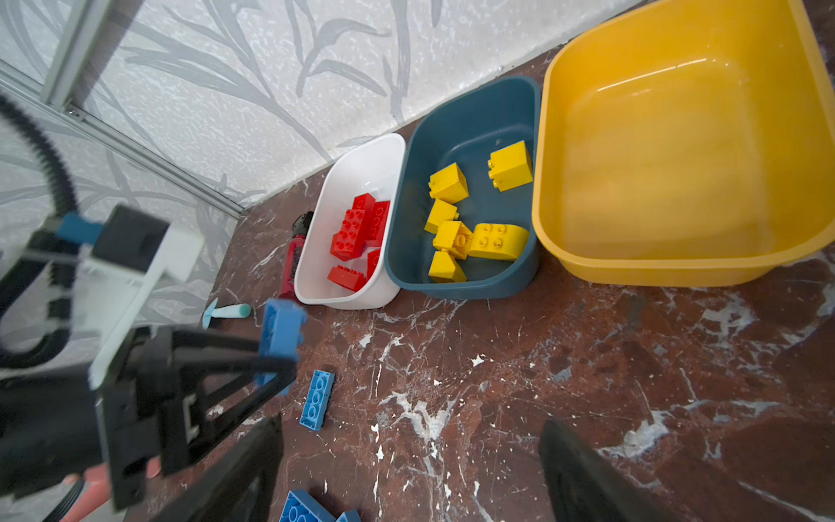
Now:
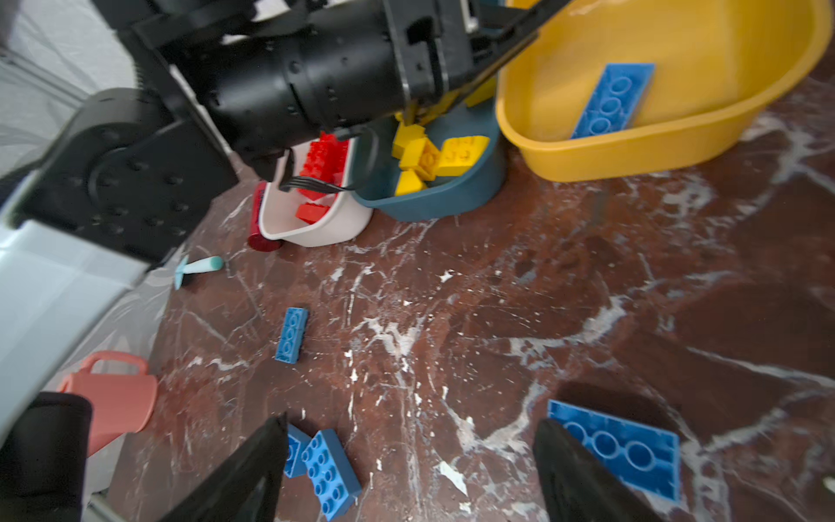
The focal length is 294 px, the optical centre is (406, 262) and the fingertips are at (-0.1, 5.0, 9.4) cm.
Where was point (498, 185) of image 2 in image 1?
[532, 275]
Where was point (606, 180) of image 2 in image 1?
[641, 287]
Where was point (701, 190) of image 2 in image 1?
[742, 310]
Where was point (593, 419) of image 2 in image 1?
out of view
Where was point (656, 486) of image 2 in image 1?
out of view
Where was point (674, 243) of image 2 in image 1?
[717, 363]
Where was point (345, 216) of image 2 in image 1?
[378, 288]
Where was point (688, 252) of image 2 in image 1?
[732, 375]
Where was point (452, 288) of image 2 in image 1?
[483, 374]
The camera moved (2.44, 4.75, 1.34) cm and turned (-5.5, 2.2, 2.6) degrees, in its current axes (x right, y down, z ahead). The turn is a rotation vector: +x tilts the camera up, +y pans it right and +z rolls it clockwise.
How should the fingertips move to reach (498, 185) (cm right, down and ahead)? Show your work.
In image 1: (532, 275)
Lens distortion: small, but non-square pixels can throw off triangulation
Depth by eye ≈ 27.4 cm
Right of the camera ≈ 8.6 cm
Down from the camera ≈ -6.7 cm
Offset = (right, down, depth) − fingertips = (8.6, -6.7, 27.4) − (-0.1, 5.0, 9.4) = (8.7, -11.7, 18.0) cm
Is that point where the fingertips would close? no
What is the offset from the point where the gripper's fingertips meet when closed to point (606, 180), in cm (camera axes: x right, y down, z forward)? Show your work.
In image 1: (641, 287)
Lens distortion: small, but non-square pixels can throw off triangulation
Depth by eye ≈ 23.8 cm
Right of the camera ≈ 16.2 cm
Down from the camera ≈ -6.3 cm
Offset = (right, down, depth) − fingertips = (16.2, -6.3, 23.8) − (-0.1, 5.0, 9.4) = (16.3, -11.3, 14.4) cm
Is that point where the fingertips would close? no
